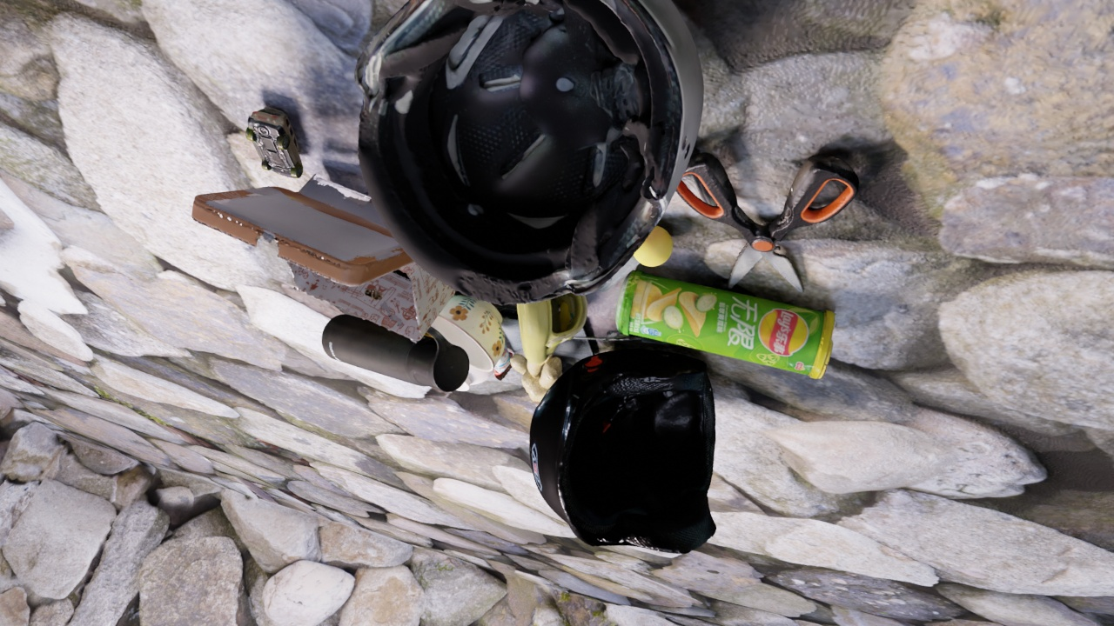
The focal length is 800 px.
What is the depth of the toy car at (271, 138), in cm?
83.0
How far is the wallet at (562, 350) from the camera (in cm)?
104.6
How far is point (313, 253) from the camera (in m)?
0.75
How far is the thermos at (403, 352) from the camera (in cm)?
105.4
